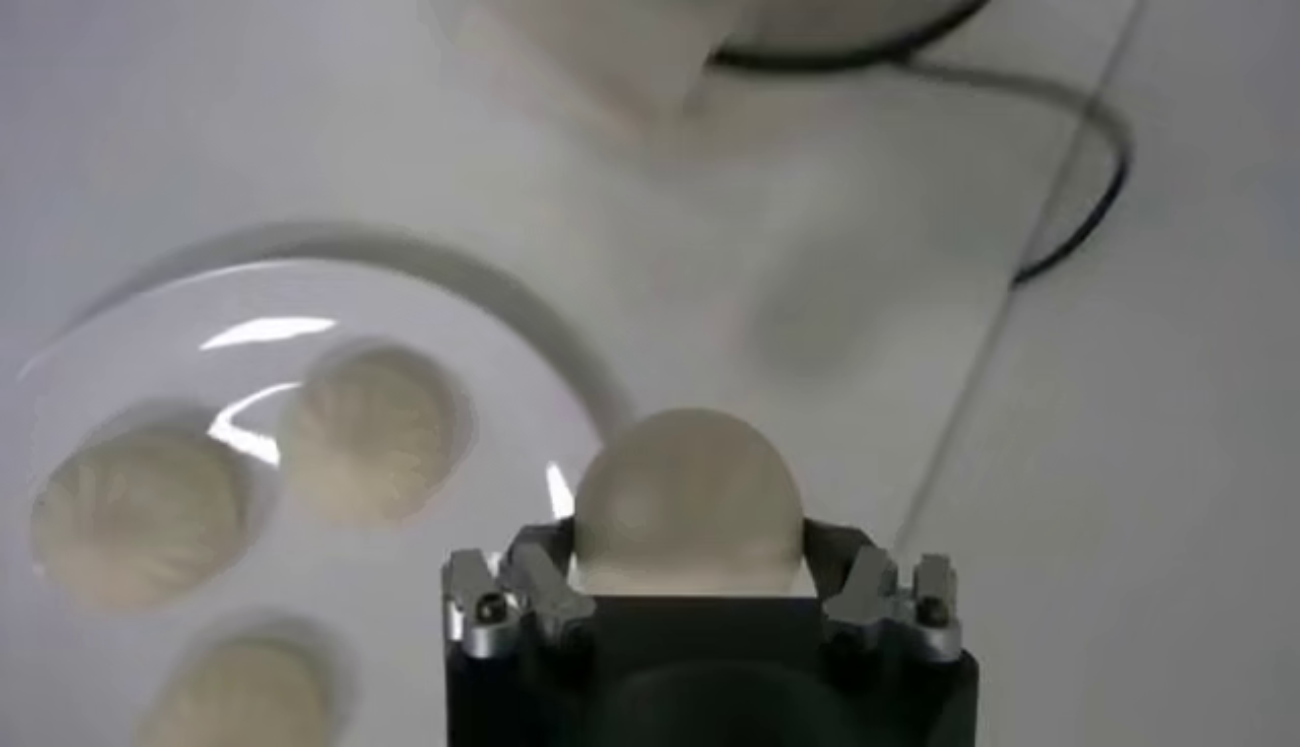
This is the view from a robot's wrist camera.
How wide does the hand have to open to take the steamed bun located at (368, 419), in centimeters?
about 8.9 centimeters
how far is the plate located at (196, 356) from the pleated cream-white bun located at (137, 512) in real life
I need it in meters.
about 0.088 meters
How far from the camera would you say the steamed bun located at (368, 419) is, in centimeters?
about 37.3 centimeters
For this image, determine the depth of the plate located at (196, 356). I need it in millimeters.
about 345 millimeters
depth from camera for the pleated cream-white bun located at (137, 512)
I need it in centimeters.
about 34.5 centimeters
